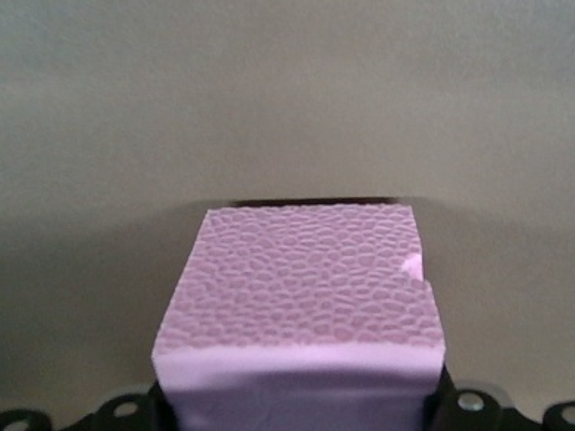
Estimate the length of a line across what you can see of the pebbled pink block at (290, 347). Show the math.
True span ≈ 5.8 cm
Opposite edges: (155, 347), (443, 347)
Apparent span = 443 − 155 = 288 px
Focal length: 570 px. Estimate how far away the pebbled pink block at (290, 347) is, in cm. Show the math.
Depth = focal length × true span / apparent span = 570 × 5.8 / 288 = 11.5 cm
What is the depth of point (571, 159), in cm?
17.3
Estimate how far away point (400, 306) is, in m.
0.12
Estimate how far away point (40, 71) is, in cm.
16.2
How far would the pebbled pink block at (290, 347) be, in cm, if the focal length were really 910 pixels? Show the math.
Depth = focal length × true span / apparent span = 910 × 5.8 / 288 = 18.3 cm
